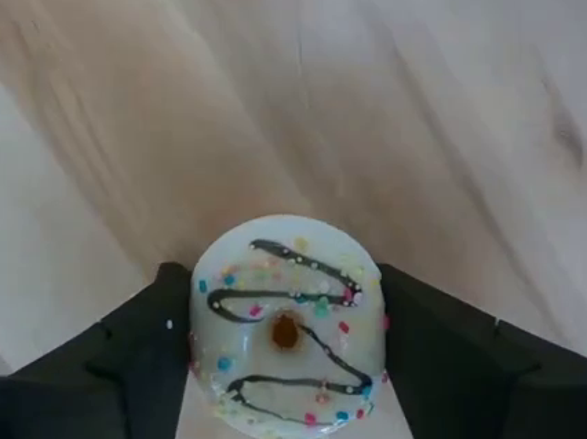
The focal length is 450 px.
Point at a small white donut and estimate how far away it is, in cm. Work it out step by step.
Location: (288, 329)
Endpoints: (192, 328), (383, 328)
Size in pixels = 383 - 192 = 191 px
Actual size: about 3.7 cm
Depth = focal length * actual size / size in pixels = 450 * 3.7 / 191 = 8.7 cm
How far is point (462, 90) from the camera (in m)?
0.09
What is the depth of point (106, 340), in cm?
6.9
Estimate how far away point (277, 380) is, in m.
0.09
